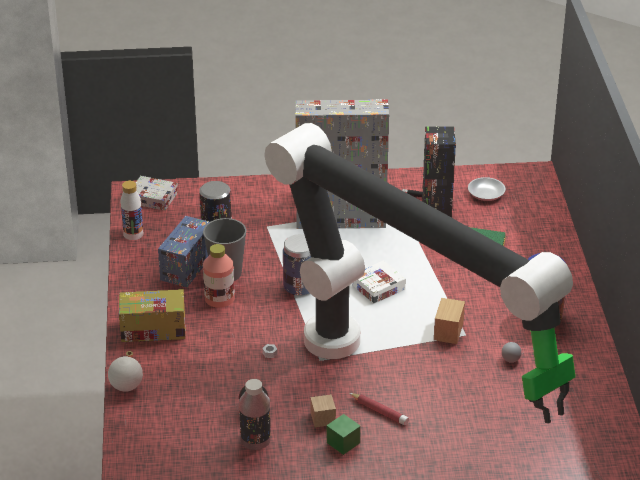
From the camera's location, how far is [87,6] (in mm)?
6200

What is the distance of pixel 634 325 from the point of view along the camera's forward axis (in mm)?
3155

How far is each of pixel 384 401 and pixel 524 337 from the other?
0.343m

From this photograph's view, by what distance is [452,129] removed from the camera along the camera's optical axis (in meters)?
3.591

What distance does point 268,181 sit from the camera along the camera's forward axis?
3.774 m

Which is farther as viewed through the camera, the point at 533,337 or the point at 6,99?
the point at 6,99

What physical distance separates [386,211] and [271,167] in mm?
264

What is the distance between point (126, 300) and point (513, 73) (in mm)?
2803

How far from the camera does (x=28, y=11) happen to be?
444.8cm

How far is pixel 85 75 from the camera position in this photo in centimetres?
484.9

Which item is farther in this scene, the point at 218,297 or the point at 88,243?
the point at 88,243

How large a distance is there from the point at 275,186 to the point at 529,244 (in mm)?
593

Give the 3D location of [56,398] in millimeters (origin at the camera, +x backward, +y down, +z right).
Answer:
(-4476, 426, -708)

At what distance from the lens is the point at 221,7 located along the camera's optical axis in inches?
243.82

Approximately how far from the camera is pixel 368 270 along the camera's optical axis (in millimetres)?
3462

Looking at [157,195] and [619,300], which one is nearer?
[619,300]

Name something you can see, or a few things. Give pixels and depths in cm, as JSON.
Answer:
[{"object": "jar", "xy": [292, 263], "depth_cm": 338.9}, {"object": "bowl", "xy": [486, 188], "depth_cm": 374.4}]

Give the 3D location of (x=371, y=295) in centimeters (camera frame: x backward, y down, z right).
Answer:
(-341.5, 11.4, 10.6)
